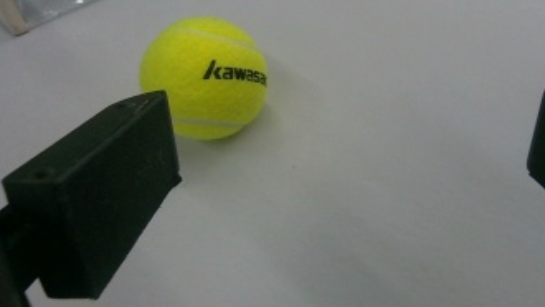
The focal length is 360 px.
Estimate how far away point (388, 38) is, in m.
0.274
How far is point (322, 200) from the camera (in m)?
0.187
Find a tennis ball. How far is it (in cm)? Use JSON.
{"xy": [203, 63], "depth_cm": 17.0}
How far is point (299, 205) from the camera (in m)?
0.185
